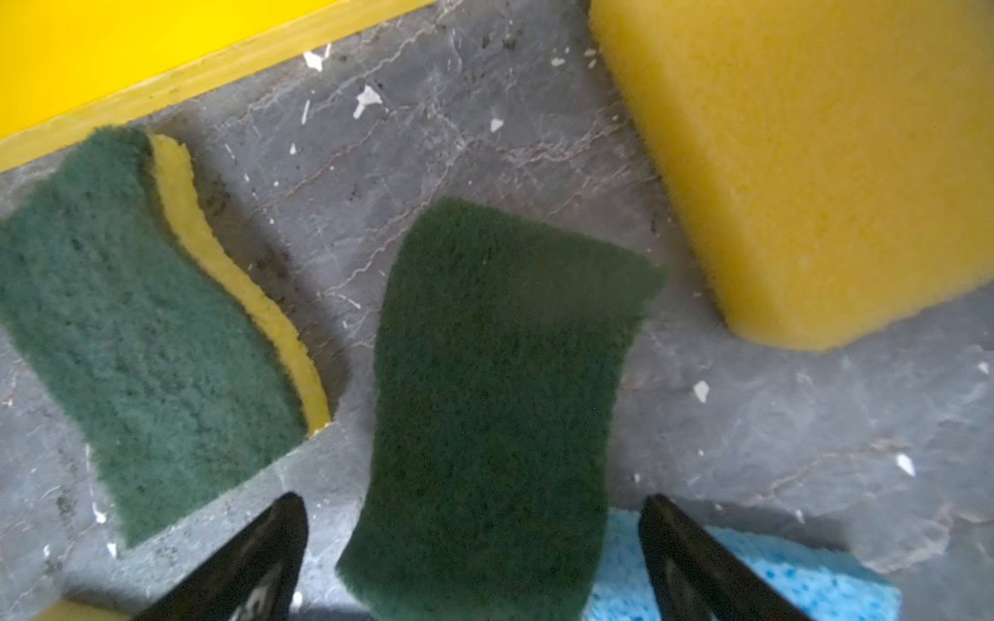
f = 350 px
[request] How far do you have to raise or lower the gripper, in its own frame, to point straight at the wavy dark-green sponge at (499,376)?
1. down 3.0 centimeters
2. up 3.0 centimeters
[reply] 2
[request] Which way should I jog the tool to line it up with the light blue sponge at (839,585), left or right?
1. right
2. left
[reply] 1
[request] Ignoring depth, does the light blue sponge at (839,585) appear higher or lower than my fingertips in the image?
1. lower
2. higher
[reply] 1
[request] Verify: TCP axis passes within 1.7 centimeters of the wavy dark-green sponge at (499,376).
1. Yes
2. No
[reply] 2
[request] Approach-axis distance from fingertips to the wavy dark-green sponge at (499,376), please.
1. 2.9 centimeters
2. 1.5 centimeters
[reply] 2
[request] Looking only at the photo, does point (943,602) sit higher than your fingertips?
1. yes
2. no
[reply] 2
